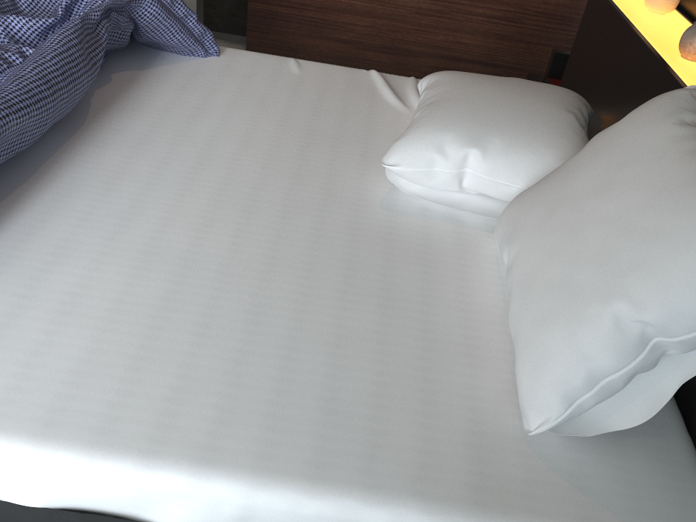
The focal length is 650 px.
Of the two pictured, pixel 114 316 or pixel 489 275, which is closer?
pixel 114 316

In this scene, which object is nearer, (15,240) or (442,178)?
(15,240)

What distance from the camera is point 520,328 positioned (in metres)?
0.98

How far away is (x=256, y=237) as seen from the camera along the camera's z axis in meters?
1.25

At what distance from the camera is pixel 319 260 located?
1216 mm

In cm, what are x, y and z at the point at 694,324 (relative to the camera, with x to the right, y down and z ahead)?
(44, 8, 83)

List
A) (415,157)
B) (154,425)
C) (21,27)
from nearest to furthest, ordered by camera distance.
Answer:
(154,425)
(415,157)
(21,27)

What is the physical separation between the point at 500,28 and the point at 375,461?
248cm

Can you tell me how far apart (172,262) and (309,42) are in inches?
83.7

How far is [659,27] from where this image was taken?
5.16 feet

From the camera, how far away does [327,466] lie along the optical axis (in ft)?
2.90

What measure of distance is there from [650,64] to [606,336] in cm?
82

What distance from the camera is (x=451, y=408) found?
99cm

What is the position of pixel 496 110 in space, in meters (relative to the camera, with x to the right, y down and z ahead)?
(0.33, -0.33, 1.42)

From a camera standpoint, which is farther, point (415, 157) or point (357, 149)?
point (357, 149)

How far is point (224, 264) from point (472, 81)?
78 cm

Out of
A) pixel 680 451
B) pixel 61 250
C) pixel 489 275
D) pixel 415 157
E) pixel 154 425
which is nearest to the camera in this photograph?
pixel 154 425

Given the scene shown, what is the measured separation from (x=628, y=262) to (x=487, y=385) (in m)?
0.29

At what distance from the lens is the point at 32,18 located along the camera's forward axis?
1.49 meters

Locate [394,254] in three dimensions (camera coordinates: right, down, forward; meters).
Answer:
(0.09, -0.01, 1.26)

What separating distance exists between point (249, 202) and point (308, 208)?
122mm

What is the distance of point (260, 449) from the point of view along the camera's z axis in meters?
0.89

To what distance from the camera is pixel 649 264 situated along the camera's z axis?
86cm
